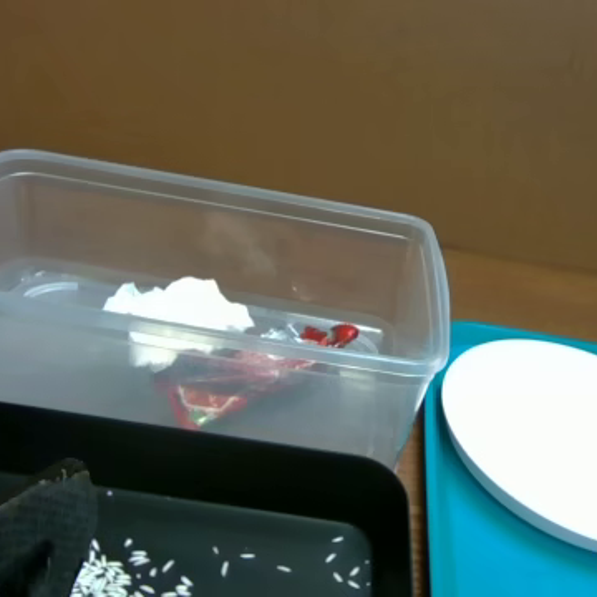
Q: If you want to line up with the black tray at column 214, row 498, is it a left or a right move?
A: Left.
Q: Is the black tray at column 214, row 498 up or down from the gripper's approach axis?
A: Down.
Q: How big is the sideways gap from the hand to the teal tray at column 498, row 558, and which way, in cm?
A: Right: 7.5 centimetres.
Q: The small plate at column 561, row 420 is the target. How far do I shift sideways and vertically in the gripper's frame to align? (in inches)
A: Right: 5.7 inches; down: 6.6 inches.
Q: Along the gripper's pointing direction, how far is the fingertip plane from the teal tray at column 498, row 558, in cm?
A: 12.1 centimetres.
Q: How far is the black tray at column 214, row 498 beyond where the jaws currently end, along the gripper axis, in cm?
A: 13.3 centimetres.
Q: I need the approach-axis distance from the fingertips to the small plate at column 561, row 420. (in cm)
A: 23.0 centimetres.
